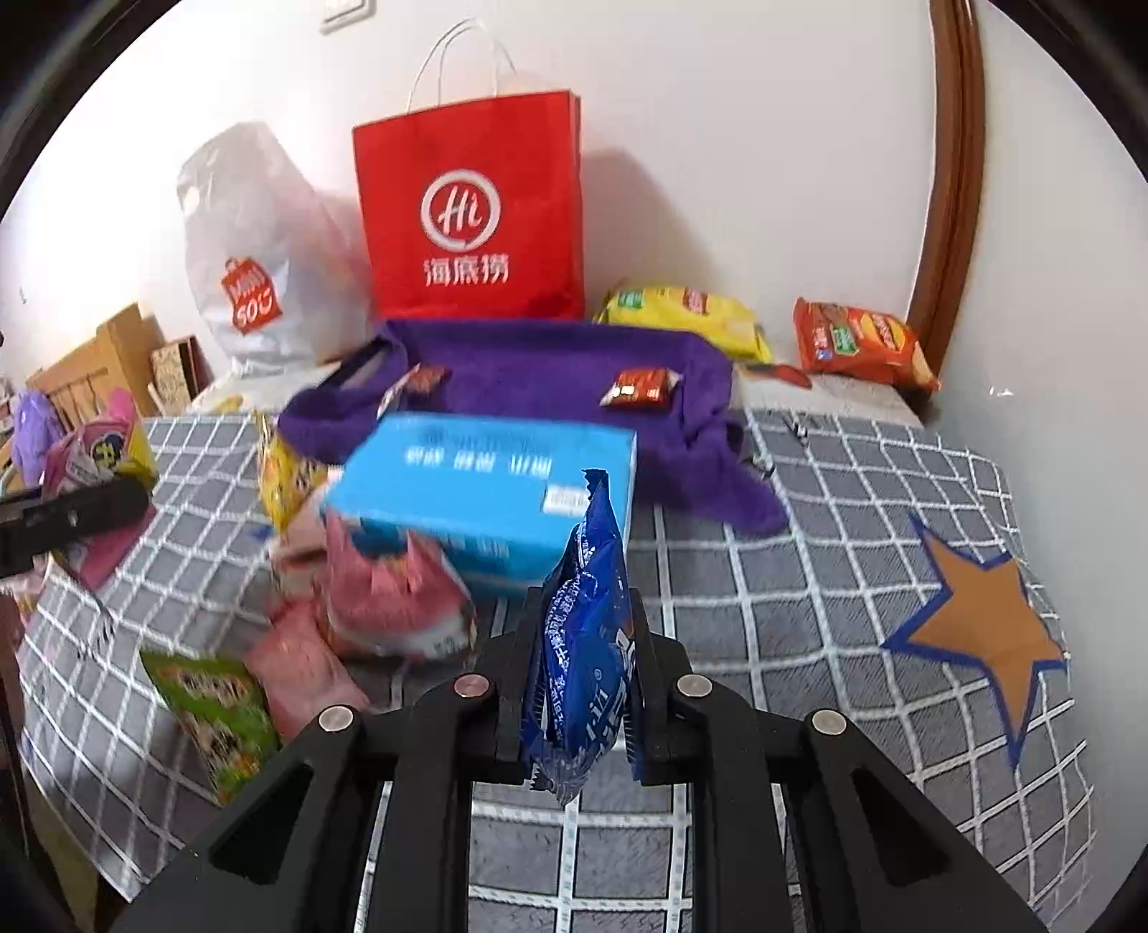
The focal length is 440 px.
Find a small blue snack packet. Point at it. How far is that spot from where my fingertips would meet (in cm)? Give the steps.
Where the fingertips would meet: at (586, 611), depth ~ 12.9 cm
Small blue snack packet: at (585, 646), depth ~ 7.6 cm
Forward = object depth - fingertip depth = 7.6 - 12.9 = -5.3 cm
Right of the fingertips ~ -0.1 cm
Down from the fingertips ~ -0.8 cm
Straight-line distance = sqrt(forward**2 + right**2 + down**2) = sqrt((-5.3)**2 + (-0.1)**2 + (-0.8)**2) = 5.4 cm
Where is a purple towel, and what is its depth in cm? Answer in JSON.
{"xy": [546, 367], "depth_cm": 40.8}
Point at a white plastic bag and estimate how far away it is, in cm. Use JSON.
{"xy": [245, 266], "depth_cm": 34.3}
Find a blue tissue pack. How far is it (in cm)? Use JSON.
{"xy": [488, 489], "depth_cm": 20.2}
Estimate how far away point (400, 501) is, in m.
0.199
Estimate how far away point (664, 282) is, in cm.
50.5
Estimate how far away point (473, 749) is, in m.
0.064
